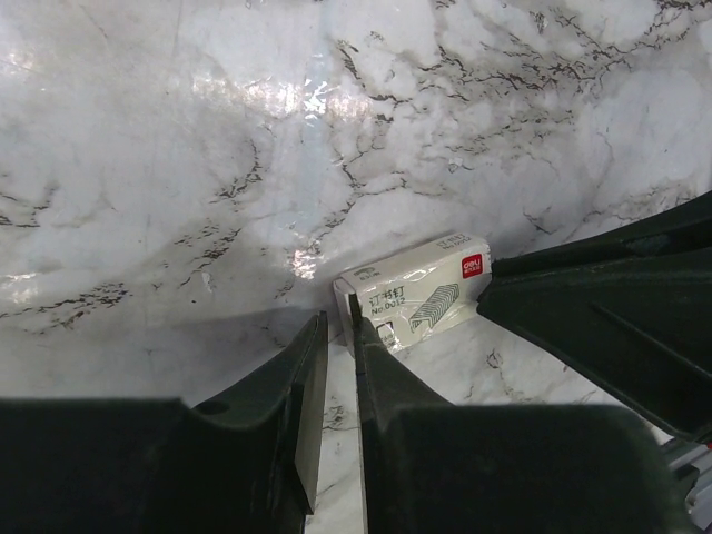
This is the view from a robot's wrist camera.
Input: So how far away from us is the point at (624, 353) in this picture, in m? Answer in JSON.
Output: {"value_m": 0.148}
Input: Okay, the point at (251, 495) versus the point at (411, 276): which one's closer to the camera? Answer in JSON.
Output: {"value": "point at (251, 495)"}
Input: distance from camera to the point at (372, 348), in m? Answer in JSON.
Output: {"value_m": 0.111}
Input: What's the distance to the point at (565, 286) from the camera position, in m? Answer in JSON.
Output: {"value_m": 0.143}
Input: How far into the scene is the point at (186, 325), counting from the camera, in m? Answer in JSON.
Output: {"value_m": 0.132}
